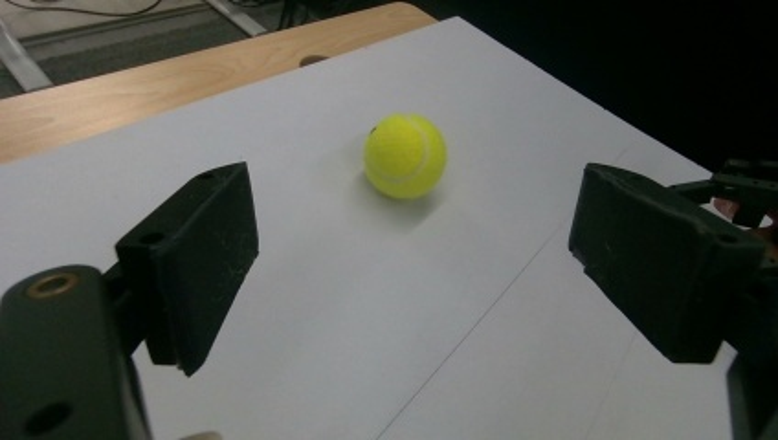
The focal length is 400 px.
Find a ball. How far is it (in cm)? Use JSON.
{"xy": [406, 156], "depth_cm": 28.6}
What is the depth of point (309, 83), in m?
0.408
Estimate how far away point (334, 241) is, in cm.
29.2
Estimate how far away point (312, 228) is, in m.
0.295
